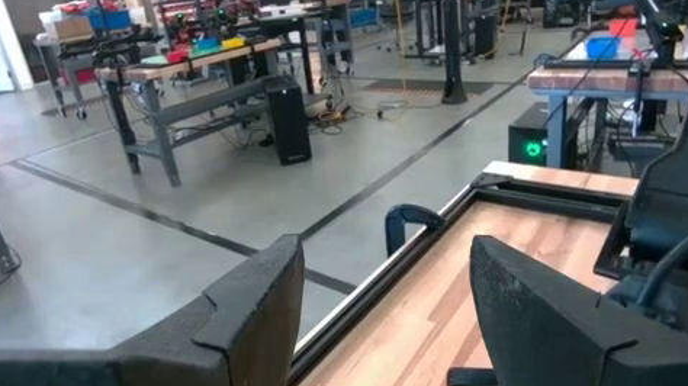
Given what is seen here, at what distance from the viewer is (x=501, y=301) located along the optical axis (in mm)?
89

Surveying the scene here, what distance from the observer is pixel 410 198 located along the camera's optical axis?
9.440 ft

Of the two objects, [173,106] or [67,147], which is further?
[67,147]

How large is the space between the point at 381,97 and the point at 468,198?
14.170 feet

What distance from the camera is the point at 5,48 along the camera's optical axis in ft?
18.454

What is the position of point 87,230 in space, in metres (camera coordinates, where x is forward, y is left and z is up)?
(3.070, 1.669, -0.240)

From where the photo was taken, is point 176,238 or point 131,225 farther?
point 131,225

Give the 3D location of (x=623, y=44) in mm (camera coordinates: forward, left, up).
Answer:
(1886, -1148, 611)

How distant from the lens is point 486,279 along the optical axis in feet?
0.311

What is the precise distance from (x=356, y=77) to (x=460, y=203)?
5.267m

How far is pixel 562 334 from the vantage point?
0.228 feet

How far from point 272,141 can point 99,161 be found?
162.0 centimetres

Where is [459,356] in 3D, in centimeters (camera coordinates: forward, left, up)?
(52.6, -12.9, -18.1)

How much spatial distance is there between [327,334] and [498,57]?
613.6cm

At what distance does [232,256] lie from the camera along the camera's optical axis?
2.535m

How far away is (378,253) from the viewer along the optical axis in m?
2.375

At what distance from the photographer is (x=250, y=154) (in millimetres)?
3934

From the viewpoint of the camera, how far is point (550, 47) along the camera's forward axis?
5.963 meters

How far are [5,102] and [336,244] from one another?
5669mm

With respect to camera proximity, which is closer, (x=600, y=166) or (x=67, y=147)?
(x=600, y=166)

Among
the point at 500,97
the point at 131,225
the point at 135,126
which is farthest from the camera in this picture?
the point at 500,97

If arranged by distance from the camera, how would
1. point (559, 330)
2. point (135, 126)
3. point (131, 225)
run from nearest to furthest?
1. point (559, 330)
2. point (131, 225)
3. point (135, 126)

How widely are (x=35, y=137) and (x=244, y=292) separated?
6103 millimetres
